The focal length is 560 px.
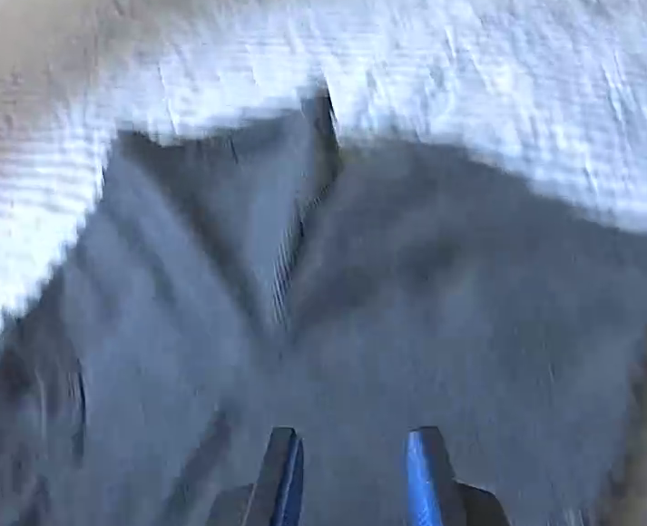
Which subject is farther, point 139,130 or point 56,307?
point 139,130

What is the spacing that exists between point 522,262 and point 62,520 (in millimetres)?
328

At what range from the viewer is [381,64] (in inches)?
21.56

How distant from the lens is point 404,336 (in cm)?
32.4

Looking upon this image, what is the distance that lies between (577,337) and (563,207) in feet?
0.370

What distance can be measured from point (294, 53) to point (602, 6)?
1.307ft

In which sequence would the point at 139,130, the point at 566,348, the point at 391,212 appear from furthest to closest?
the point at 139,130 → the point at 391,212 → the point at 566,348

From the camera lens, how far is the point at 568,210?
1.203 feet

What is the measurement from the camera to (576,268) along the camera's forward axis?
331 millimetres

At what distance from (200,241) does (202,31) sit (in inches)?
17.53

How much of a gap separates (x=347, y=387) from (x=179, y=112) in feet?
1.232

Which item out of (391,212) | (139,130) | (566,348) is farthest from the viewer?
(139,130)

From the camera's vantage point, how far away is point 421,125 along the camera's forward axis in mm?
462

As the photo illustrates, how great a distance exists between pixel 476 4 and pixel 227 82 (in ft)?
1.074

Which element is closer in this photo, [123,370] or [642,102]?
[123,370]

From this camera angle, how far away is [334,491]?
26.8 cm

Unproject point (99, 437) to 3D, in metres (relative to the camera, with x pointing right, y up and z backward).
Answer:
(-0.140, -0.106, -0.313)

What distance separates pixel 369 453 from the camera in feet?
0.914

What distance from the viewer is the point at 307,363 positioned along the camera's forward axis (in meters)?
0.324

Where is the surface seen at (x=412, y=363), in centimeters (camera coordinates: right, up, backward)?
(5.0, -5.7, -31.1)

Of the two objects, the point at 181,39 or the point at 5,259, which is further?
the point at 181,39

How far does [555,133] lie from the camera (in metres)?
0.428

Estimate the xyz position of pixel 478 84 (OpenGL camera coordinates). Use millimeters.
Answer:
(145, 170, -495)
